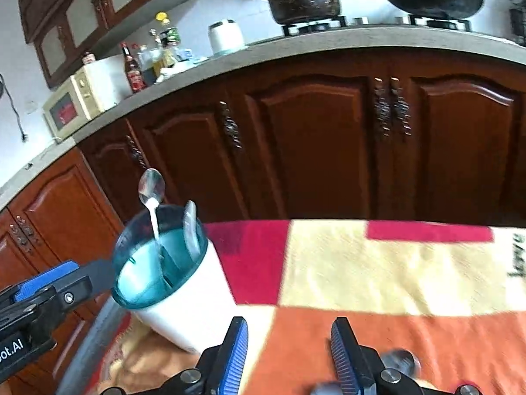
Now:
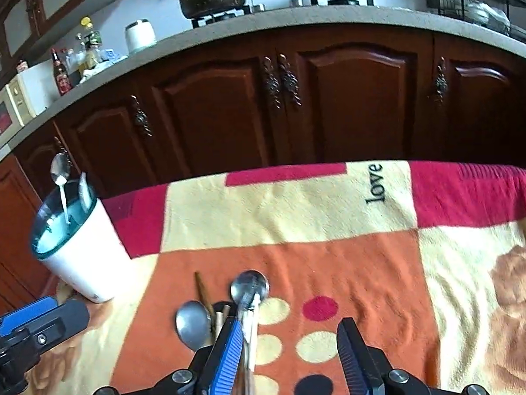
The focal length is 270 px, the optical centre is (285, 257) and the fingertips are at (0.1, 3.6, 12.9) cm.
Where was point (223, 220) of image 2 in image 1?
[361, 279]
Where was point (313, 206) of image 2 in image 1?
[460, 276]
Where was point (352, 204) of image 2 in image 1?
[495, 277]
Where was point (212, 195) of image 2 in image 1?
[348, 246]
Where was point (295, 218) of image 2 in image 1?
[442, 288]
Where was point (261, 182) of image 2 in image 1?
[408, 240]
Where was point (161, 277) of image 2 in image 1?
[280, 338]
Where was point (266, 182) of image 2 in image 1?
[414, 241]
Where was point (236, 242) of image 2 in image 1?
[377, 307]
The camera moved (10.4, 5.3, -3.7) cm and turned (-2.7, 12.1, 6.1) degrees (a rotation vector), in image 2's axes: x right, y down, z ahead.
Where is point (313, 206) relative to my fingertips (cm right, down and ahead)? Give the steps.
Same point in image 1: (460, 276)
Lens distortion: too large to triangulate
Depth ~ 32.6 cm
Right of the camera = (x - centre x) * depth / focal length = (313 - 285) * 32.6 / 270 = 3.4 cm
Down from the camera = (y - centre y) * depth / focal length = (206 - 257) * 32.6 / 270 = -6.2 cm
From the fingertips = (right, down, depth) - fingertips = (3.4, -6.2, 32.6) - (0.1, 3.6, 12.9) = (3.3, -9.8, 19.7) cm
Between the fingers? no
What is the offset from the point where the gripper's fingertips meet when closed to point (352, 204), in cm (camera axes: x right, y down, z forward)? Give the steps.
Same point in image 1: (495, 277)
Lens distortion: too large to triangulate
Depth ~ 31.6 cm
Right of the camera ~ 8.2 cm
Down from the camera ~ -6.4 cm
From the fingertips = (right, down, depth) - fingertips = (8.2, -6.4, 31.6) - (0.1, 3.6, 12.9) = (8.1, -10.0, 18.7) cm
Between the fingers? no
